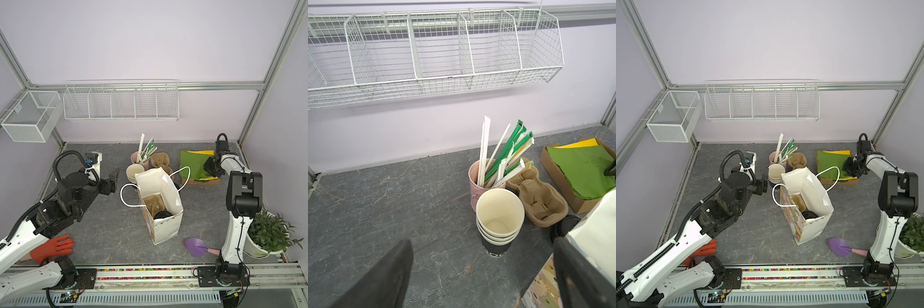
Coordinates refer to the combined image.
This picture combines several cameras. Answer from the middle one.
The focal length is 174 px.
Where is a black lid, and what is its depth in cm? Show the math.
Pixel: (564, 226)
Edge pixels: (550, 237), (577, 216)
Span in pixels = √((577 - 550)² + (237 - 216)²) = 34 px
True span ≈ 8.0 cm
Distance = focal length · true span / span in pixels = 174 · 8.0 / 34 = 40.9 cm
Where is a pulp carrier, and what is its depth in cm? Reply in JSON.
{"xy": [537, 196], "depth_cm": 47.5}
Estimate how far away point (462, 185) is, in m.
0.538
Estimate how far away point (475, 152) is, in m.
0.642
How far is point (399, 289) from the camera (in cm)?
8.3
